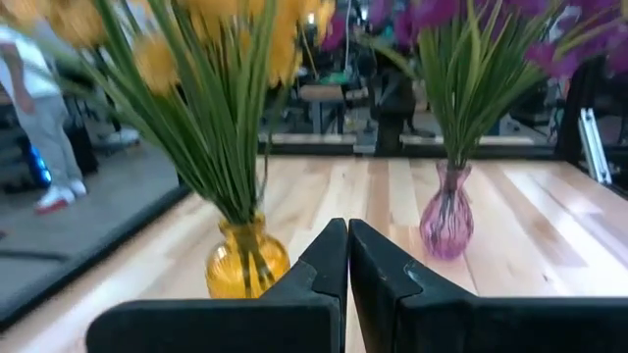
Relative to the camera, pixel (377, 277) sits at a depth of 0.070 meters.
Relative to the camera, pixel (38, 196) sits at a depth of 2.660 meters.
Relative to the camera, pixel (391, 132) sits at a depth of 0.712 meters.
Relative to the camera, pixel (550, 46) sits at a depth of 0.248 meters.
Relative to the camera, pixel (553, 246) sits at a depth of 0.387 meters.
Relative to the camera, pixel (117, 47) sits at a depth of 0.151 meters.
